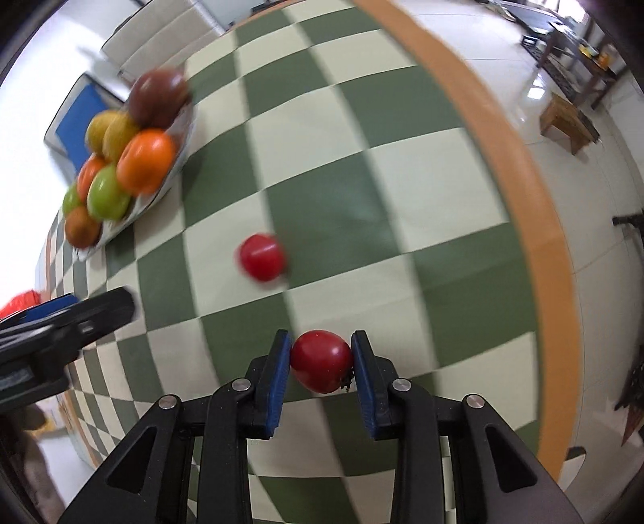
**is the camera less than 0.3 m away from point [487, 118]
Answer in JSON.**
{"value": true}

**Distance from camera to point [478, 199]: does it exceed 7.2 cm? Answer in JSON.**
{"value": true}

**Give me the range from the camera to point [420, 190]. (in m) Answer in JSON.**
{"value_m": 0.142}

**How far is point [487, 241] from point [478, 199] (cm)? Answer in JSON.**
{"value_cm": 2.8}

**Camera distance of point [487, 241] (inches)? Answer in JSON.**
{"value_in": 5.1}

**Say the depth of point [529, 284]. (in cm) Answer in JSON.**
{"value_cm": 12.0}

